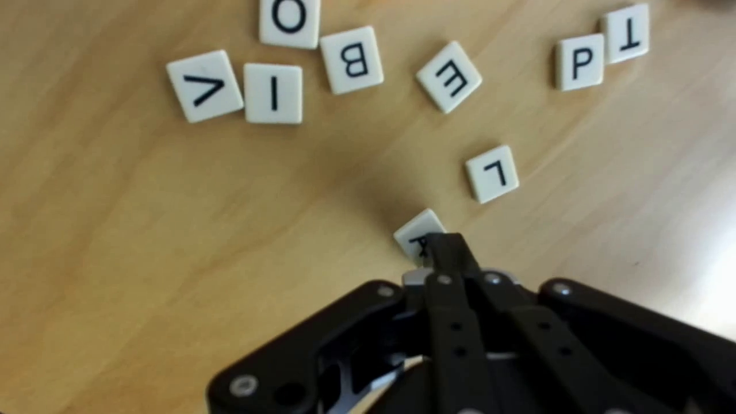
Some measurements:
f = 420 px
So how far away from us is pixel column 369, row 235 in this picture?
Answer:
Close to 16.8 centimeters.
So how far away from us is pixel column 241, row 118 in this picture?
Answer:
Close to 14.3 centimeters.
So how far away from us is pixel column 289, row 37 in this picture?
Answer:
Close to 13.5 centimeters.
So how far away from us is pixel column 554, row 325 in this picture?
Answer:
Close to 9.8 centimeters.
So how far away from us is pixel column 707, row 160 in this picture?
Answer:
Close to 19.7 centimeters.
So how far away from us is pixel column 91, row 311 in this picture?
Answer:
Close to 15.0 centimeters.
